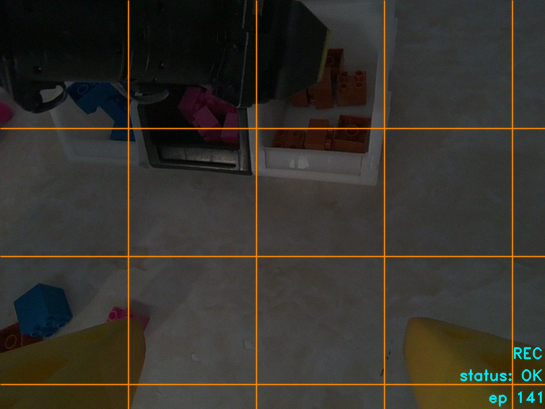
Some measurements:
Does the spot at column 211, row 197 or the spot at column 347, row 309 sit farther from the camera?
spot at column 211, row 197

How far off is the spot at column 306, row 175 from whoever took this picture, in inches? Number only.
12.5

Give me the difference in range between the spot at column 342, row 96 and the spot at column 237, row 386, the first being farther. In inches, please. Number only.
2.9

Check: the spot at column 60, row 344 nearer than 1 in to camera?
no

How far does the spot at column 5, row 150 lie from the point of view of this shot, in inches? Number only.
19.2

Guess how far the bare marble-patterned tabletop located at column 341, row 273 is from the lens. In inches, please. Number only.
12.0

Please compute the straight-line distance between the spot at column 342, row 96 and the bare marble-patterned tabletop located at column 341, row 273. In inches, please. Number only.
7.4

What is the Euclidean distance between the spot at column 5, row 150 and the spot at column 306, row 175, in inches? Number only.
18.1

